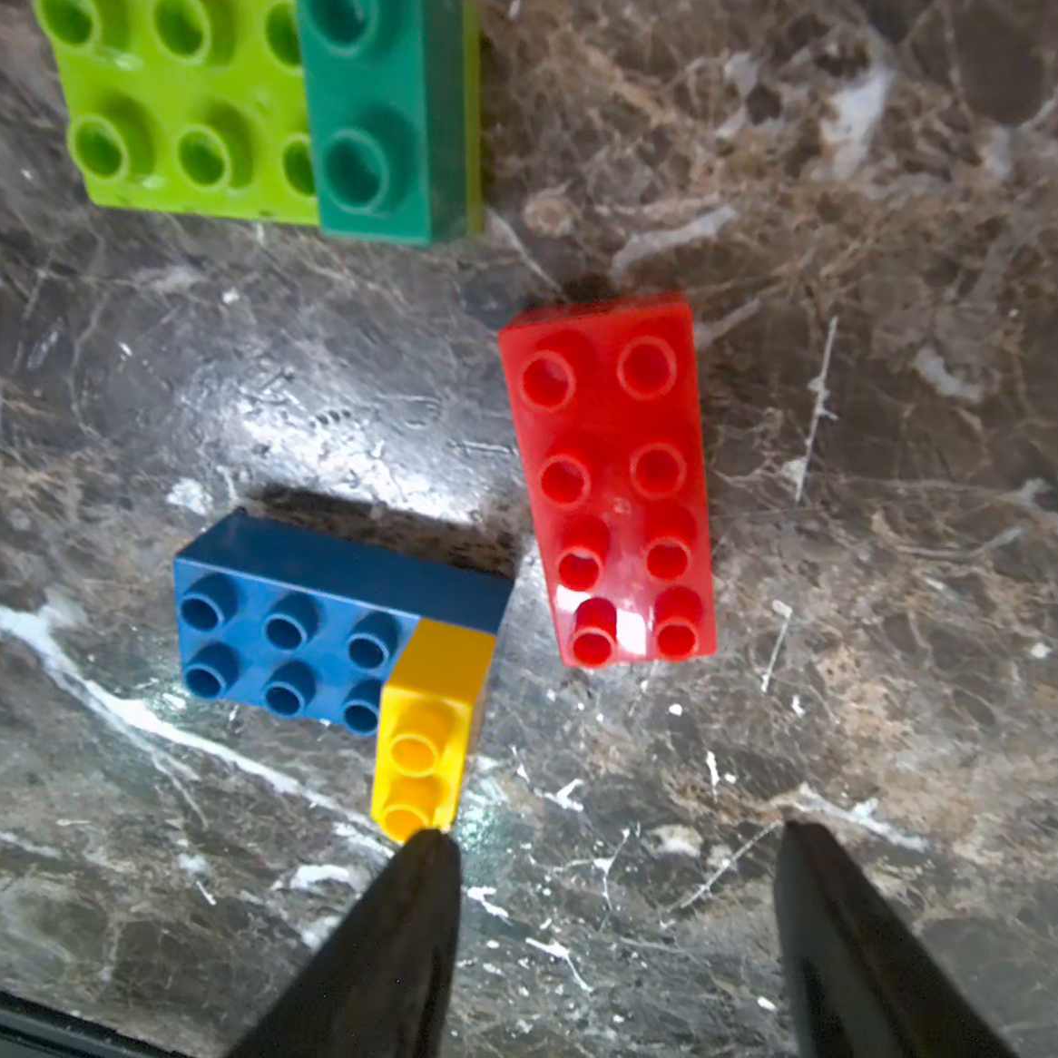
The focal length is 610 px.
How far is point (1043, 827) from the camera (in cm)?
16.5
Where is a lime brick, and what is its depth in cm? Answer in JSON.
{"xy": [177, 50], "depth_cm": 9.3}
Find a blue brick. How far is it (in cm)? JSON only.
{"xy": [298, 610], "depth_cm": 12.0}
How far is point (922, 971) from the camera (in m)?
0.067
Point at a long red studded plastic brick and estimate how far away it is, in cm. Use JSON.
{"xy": [600, 364], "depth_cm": 10.0}
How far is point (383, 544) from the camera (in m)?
0.138
